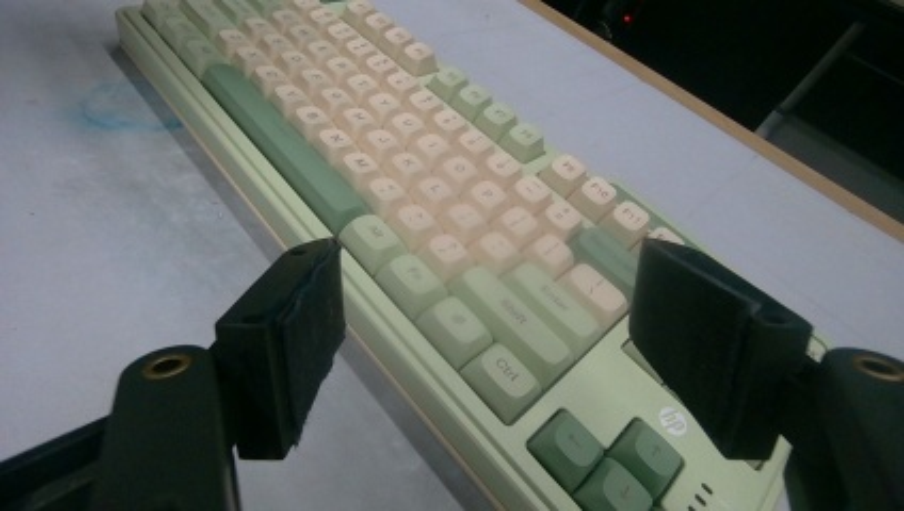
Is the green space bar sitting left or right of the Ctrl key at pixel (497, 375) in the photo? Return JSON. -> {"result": "left"}
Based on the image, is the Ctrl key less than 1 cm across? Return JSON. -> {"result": false}
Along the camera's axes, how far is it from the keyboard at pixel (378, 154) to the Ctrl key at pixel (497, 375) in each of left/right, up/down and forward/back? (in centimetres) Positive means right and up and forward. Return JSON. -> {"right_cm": 5, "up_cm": -8, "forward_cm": -6}
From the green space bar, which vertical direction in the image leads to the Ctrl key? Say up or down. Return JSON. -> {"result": "down"}
